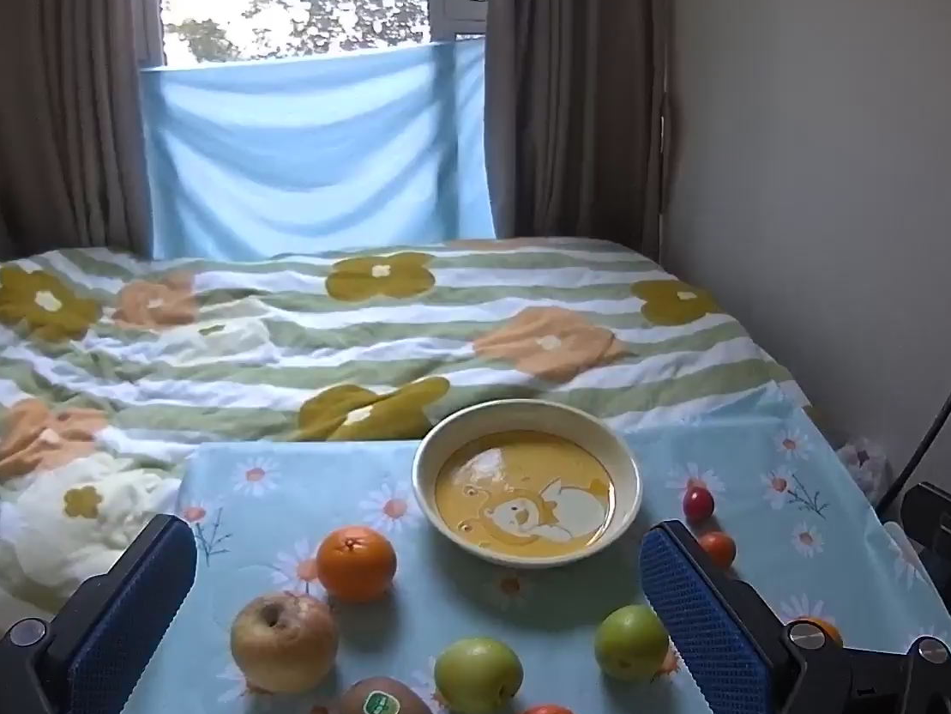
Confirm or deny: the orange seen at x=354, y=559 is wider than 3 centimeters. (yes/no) yes
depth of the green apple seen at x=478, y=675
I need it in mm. 277 millimeters
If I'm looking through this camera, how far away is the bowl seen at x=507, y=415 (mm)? 521 millimeters
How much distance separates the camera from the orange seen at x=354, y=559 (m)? 0.357 meters
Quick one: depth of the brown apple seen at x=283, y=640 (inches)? 11.2 inches
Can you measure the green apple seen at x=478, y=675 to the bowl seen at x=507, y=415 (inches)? 11.2 inches
